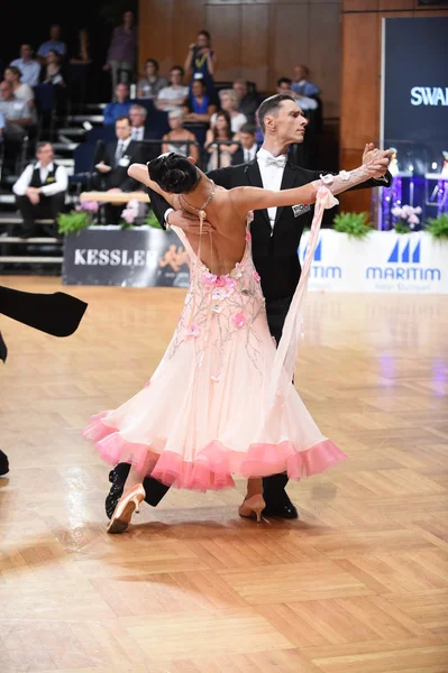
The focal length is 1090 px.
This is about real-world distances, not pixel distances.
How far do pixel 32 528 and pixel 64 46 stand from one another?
12491mm

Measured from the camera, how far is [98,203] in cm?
1153

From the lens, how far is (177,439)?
3.67 metres

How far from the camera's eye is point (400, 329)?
841 centimetres

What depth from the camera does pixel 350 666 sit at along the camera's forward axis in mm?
2656

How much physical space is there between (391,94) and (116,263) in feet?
11.6

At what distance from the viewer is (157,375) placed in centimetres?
387

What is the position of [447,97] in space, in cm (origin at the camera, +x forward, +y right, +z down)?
(1172, 240, -258)

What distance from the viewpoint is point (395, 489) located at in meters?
4.25

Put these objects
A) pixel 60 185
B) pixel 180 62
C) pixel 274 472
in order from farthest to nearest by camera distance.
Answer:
pixel 180 62, pixel 60 185, pixel 274 472

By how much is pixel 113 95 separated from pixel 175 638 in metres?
12.4

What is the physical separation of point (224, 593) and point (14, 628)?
62 centimetres

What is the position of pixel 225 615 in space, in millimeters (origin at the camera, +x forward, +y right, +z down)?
(2994, 3, 766)

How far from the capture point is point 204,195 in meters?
3.62

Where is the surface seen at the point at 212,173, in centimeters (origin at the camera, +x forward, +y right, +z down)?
(402, -4, -60)

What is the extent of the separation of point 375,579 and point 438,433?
6.48ft

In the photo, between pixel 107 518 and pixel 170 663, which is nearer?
pixel 170 663

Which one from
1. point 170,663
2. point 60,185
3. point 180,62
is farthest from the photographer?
point 180,62

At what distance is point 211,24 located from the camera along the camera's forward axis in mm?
15570

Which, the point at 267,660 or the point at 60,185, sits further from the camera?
the point at 60,185

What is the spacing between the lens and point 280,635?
9.35 ft

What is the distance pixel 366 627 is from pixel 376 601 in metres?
0.19
